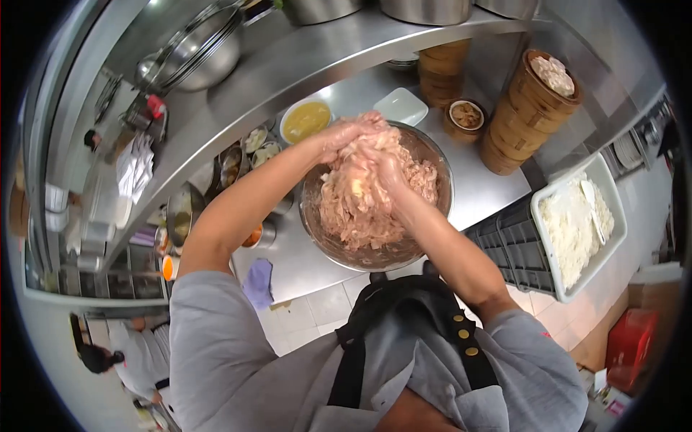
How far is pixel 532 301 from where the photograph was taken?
1.076m

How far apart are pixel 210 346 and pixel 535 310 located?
1.797 meters

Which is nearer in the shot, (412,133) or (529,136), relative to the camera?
(529,136)

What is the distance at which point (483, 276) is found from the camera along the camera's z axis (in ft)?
0.939

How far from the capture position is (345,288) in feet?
4.885

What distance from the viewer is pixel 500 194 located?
0.568 m

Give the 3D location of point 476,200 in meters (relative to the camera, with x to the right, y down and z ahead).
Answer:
(0.397, -0.029, 0.603)

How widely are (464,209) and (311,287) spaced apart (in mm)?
529

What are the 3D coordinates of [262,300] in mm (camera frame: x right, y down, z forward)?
(-277, 295, 650)

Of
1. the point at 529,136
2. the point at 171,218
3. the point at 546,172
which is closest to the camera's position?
the point at 529,136

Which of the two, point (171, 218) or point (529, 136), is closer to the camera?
point (529, 136)

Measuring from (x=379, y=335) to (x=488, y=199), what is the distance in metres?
0.539

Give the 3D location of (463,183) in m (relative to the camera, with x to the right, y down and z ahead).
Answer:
(0.360, -0.083, 0.622)

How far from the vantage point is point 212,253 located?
235 mm

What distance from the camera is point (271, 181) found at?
0.294m

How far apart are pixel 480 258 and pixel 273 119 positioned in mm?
851

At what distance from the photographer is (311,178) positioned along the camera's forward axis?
590mm

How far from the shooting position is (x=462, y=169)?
0.622 metres

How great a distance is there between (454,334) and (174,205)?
795mm

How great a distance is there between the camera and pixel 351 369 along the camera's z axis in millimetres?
193

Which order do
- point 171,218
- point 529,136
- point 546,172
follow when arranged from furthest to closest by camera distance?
point 171,218
point 546,172
point 529,136

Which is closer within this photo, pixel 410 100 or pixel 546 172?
pixel 546 172

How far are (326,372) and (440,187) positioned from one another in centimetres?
50.2
